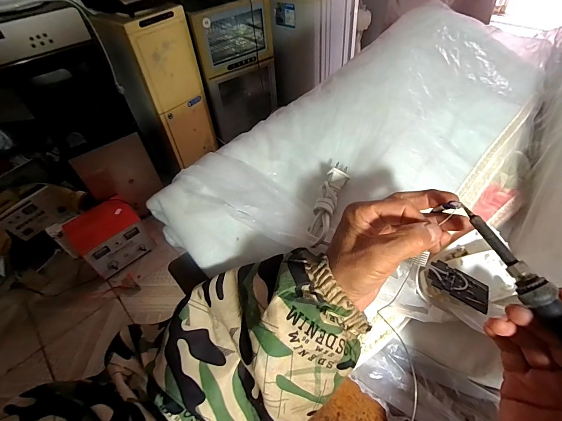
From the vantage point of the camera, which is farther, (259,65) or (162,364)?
(259,65)

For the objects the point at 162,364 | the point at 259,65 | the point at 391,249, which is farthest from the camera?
the point at 259,65

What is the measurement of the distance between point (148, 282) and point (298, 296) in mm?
1251

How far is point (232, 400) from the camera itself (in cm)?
28.4

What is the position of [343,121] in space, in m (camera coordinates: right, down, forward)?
(0.085, -0.122, 0.414)

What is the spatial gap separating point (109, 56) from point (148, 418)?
3.888 feet

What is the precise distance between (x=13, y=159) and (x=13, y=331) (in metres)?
0.68

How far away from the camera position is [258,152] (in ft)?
1.39

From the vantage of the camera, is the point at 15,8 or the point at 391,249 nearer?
the point at 391,249

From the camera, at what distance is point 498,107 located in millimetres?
431

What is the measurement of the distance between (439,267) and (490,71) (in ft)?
1.07

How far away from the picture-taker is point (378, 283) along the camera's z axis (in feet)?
0.82

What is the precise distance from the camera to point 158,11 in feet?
3.81

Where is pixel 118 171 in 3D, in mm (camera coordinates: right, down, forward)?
(-727, -176, 1360)

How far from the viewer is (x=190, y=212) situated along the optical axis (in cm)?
37.0

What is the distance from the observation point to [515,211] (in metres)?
0.40

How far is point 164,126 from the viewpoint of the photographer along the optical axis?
137.4 centimetres

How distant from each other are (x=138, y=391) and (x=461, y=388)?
326 millimetres

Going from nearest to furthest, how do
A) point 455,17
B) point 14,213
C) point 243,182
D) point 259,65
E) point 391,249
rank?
point 391,249, point 243,182, point 455,17, point 14,213, point 259,65

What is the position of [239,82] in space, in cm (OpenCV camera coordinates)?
(-27.4, -84.3, 199.2)

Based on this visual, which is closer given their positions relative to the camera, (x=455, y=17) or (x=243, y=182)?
(x=243, y=182)

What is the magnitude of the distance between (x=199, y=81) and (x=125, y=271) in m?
0.93

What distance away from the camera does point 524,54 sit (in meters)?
0.48
